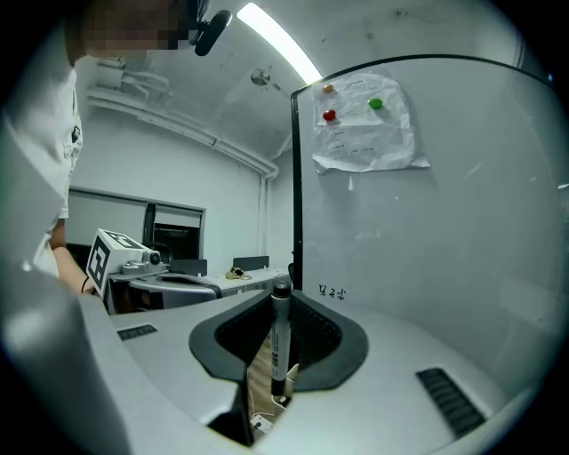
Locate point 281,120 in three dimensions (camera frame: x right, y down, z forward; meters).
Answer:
(-0.059, -2.079, 2.269)

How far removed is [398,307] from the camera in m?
0.152

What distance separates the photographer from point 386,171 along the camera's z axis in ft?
0.603

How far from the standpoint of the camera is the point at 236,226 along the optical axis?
94.80 inches

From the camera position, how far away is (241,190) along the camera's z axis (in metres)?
2.554

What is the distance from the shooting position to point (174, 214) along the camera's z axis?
1714mm

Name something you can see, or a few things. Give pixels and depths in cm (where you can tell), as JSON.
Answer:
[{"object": "black-capped marker", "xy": [282, 341], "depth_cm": 10.0}, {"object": "white marker holder", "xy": [274, 402]}]

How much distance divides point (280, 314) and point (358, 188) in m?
0.219

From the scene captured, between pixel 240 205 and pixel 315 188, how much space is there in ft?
8.062

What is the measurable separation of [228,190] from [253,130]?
4.704ft

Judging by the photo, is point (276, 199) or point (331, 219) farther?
point (276, 199)

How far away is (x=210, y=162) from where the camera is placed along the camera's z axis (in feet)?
6.733

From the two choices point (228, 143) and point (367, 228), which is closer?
point (367, 228)

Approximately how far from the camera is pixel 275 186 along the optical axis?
304.0 centimetres

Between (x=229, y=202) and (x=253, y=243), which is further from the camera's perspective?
(x=253, y=243)

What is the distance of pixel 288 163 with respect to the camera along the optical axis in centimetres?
287.5

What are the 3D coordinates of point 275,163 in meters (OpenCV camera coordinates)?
(-0.226, -1.533, 3.126)

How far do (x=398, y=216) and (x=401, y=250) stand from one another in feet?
0.169
